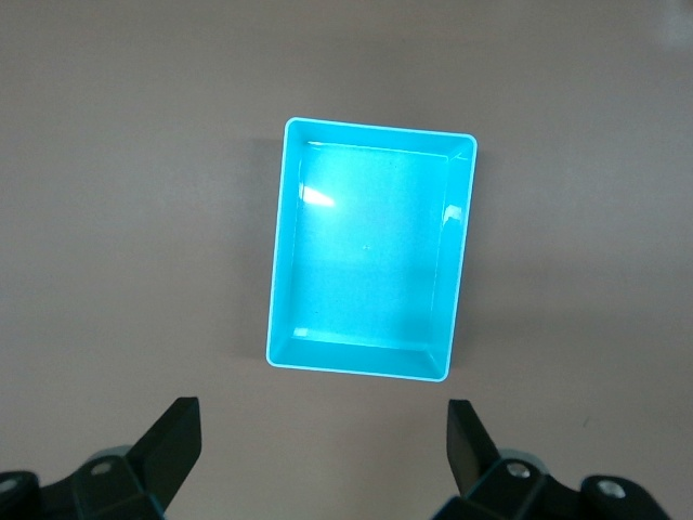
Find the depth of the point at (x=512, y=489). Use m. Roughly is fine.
Roughly 0.10 metres from the viewpoint.

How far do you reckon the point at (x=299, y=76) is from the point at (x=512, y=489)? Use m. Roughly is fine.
Around 0.62 metres.

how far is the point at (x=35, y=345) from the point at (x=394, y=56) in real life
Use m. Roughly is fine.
Around 0.70 metres, point to point.

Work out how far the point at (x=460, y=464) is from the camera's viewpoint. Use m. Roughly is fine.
Close to 0.13 metres.

